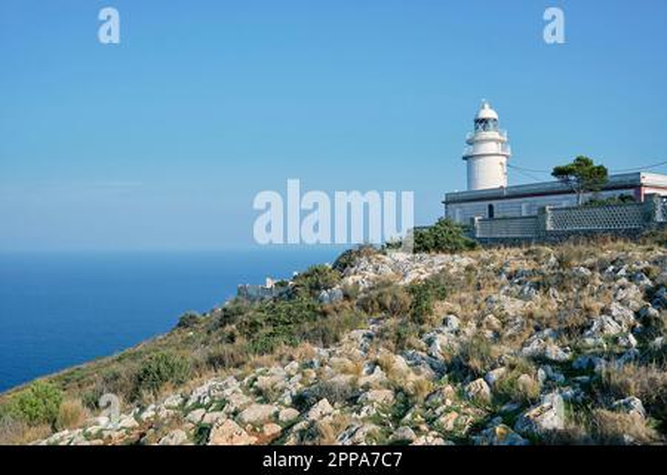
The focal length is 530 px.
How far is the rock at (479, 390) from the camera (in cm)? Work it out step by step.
Edge pixels: (464, 389), (490, 389)
Real span ≈ 33.1 cm
Span in pixels = 490 - 464 = 26 px
Distance = focal length · real span / span in pixels = 530 · 33.1 / 26 = 674.7 cm
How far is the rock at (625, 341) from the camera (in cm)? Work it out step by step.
Edge pixels: (616, 340), (637, 340)
Real span ≈ 29.3 cm
Span in pixels = 637 - 616 = 21 px
Distance = focal length · real span / span in pixels = 530 · 29.3 / 21 = 739.5 cm
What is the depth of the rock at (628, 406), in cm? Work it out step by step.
Edge pixels: (613, 403), (645, 414)
Real span ≈ 35.8 cm
Span in pixels = √((645 - 613)² + (414 - 403)²) = 34 px
Distance = focal length · real span / span in pixels = 530 · 35.8 / 34 = 558.1 cm
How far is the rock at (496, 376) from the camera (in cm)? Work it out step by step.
Edge pixels: (504, 366), (487, 384)
Real span ≈ 31.7 cm
Span in pixels = √((504 - 487)² + (384 - 366)²) = 25 px
Distance = focal length · real span / span in pixels = 530 · 31.7 / 25 = 672.0 cm
